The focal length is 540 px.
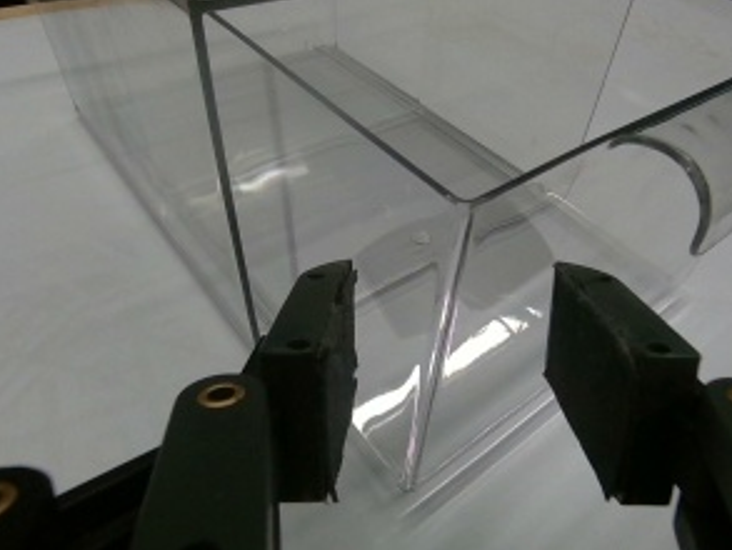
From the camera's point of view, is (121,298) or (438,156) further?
(438,156)

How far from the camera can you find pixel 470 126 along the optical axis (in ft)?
0.92

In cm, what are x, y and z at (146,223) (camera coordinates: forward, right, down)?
(22.6, -8.9, -2.1)

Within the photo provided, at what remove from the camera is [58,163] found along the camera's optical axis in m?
0.25

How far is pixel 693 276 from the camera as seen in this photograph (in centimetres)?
21.5

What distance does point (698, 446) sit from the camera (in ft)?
0.22

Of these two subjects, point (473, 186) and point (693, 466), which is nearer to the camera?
point (693, 466)

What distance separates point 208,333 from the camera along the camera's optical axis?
7.41 inches

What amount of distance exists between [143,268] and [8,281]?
46 mm

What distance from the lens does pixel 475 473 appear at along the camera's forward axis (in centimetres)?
15.5

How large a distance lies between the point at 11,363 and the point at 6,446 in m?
0.03

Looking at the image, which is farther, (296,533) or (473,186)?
(473,186)

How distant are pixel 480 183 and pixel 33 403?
7.67 inches

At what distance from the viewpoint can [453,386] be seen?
17.6 cm

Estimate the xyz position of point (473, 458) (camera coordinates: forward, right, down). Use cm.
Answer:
(15.8, 3.2, 5.4)

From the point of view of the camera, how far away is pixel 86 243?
0.711 feet

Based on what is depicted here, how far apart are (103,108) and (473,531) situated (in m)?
0.21
